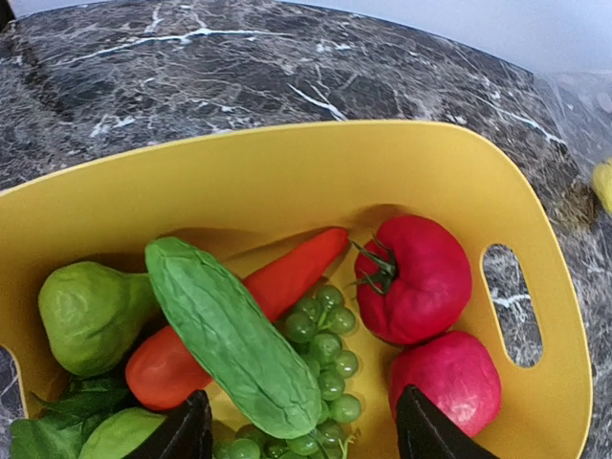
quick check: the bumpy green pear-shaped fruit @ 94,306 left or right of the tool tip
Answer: Left.
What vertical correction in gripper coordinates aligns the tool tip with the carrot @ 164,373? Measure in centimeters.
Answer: Down by 4.5 centimeters.
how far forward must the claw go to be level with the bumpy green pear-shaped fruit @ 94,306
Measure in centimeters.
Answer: 5.1 centimeters.
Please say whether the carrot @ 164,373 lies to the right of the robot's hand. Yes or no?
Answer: No.
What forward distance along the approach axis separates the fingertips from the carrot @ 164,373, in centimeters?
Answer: 4.7 centimeters.
